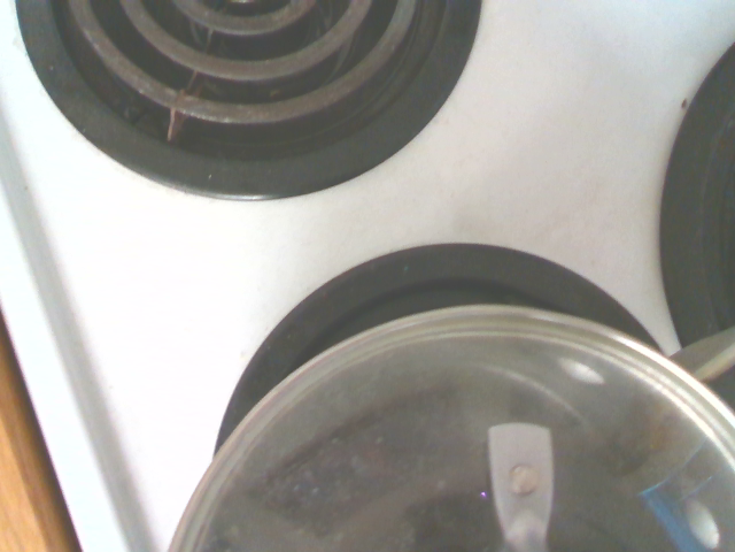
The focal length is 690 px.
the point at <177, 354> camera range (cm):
26
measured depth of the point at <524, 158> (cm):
28
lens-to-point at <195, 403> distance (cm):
26
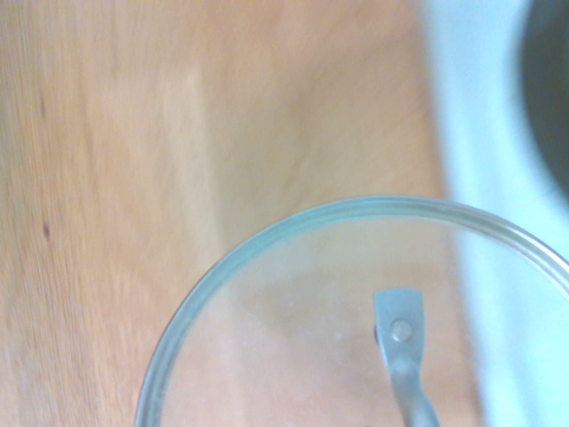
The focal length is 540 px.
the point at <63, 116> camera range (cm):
25
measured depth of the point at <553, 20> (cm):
24
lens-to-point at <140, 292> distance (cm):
25
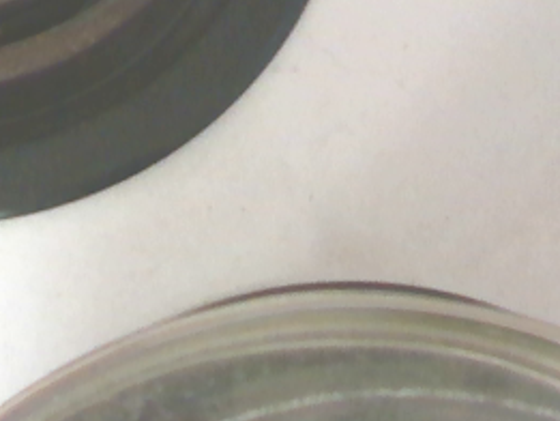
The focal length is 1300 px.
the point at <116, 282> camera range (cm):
28
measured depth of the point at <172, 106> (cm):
29
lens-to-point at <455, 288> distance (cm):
29
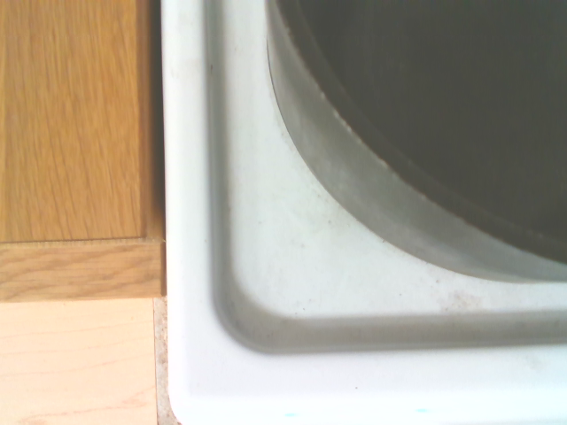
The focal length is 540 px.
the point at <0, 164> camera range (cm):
20
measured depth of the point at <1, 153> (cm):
20
